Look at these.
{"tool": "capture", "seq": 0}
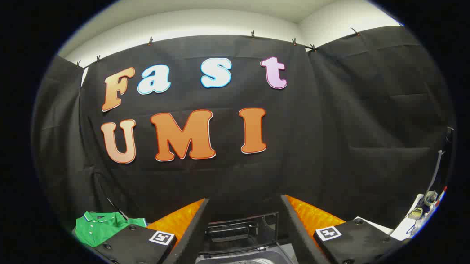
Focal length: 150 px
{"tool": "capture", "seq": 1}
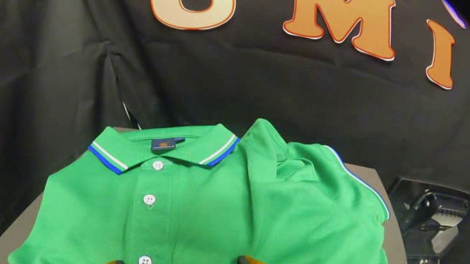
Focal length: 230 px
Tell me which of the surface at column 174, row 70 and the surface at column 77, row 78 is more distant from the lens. the surface at column 174, row 70
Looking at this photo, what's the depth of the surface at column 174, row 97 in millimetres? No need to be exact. approximately 818 millimetres
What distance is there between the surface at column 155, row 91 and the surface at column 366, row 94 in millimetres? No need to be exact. approximately 759 millimetres
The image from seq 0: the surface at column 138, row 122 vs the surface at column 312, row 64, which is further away the surface at column 312, row 64
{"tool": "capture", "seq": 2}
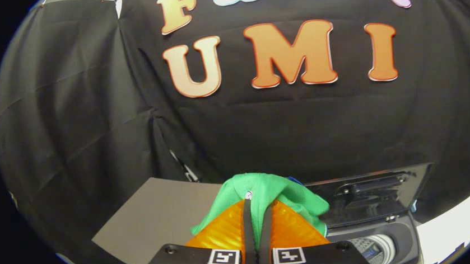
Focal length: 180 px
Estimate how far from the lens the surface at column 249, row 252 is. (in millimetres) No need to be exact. approximately 71 millimetres
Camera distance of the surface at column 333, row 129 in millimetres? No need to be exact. approximately 762 millimetres
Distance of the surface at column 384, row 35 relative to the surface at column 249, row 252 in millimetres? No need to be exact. approximately 954 millimetres
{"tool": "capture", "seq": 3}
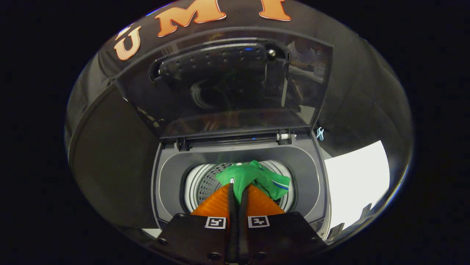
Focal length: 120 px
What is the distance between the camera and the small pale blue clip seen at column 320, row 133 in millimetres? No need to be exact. approximately 1010 millimetres
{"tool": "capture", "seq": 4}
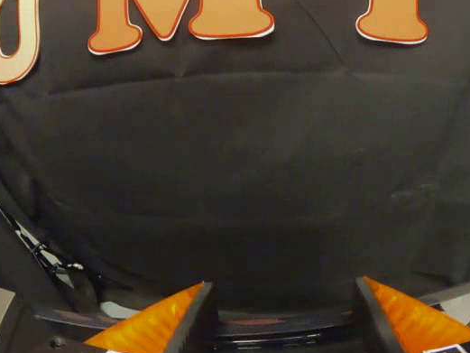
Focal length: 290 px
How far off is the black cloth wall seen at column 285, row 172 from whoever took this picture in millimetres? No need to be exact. approximately 655 millimetres
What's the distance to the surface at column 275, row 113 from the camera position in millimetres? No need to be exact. approximately 582 millimetres
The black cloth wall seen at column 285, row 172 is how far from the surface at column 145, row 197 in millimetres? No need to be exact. approximately 358 millimetres
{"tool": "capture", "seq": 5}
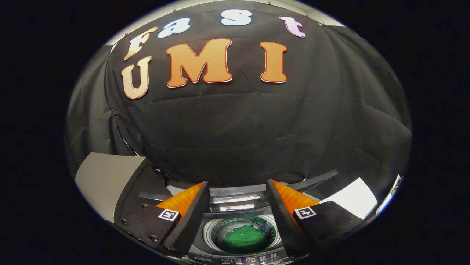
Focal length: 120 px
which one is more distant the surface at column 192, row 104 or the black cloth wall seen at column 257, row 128 the black cloth wall seen at column 257, row 128
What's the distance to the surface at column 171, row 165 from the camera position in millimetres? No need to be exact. approximately 884 millimetres
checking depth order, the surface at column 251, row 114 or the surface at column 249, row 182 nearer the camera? the surface at column 251, row 114
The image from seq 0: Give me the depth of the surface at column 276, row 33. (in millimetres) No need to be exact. approximately 1036 millimetres
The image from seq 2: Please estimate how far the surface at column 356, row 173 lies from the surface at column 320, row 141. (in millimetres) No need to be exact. approximately 355 millimetres
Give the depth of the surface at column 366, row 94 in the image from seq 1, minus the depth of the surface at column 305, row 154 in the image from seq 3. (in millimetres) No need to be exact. 452 millimetres
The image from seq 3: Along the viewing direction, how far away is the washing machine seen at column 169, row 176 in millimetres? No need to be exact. approximately 226 millimetres
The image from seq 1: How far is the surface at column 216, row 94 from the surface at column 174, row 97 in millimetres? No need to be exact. approximately 158 millimetres
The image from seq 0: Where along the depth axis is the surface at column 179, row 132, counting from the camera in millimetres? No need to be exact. approximately 810 millimetres
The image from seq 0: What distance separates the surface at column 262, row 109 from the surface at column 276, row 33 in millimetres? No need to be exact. approximately 974 millimetres
